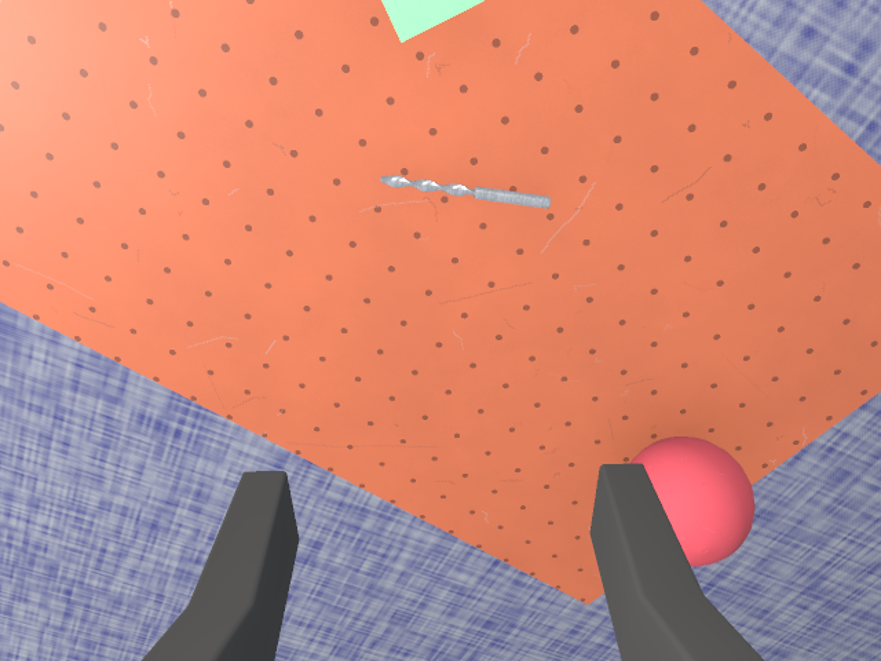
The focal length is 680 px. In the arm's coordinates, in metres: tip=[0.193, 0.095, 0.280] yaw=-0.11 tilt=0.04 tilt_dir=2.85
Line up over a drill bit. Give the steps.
Drill bit: at (475, 192)
Spot straight below the gripper: (455, 171)
Offset right in the picture ≈ 0.009 m
Offset up in the picture ≈ -0.007 m
Picture right, in the arm's axes = (cos(yaw), sin(yaw)) = (cos(-0.11), sin(-0.11)) = (0.994, -0.110)
Picture up, in the arm's axes = (-sin(yaw), cos(yaw)) = (0.110, 0.994)
Move = offset right × picture right + offset up × picture up = 0.009 × (0.994, -0.110) + (-0.007) × (0.110, 0.994) = (0.008, -0.008) m
Goal = tip + move = (0.193, 0.095) + (0.008, -0.008) = (0.201, 0.087) m
Length of the move = √(0.008² + (-0.008)²) = 0.011 m
Lined up to begin with (within 0.02 m)? 0.011 < 0.02, so yes
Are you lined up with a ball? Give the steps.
Ball: at (701, 496)
Spot straight below the gripper: (455, 171)
Offset right in the picture ≈ 0.119 m
Offset up in the picture ≈ -0.144 m
Picture right, in the arm's axes = (cos(yaw), sin(yaw)) = (cos(-0.11), sin(-0.11)) = (0.994, -0.110)
Picture up, in the arm's axes = (-sin(yaw), cos(yaw)) = (0.110, 0.994)
Move = offset right × picture right + offset up × picture up = 0.119 × (0.994, -0.110) + (-0.144) × (0.110, 0.994) = (0.102, -0.156) m
Goal = tip + move = (0.193, 0.095) + (0.102, -0.156) = (0.295, -0.061) m
Length of the move = √(0.102² + (-0.156)²) = 0.186 m
Lined up (within 0.02 m)? 0.186 ≥ 0.02, so no
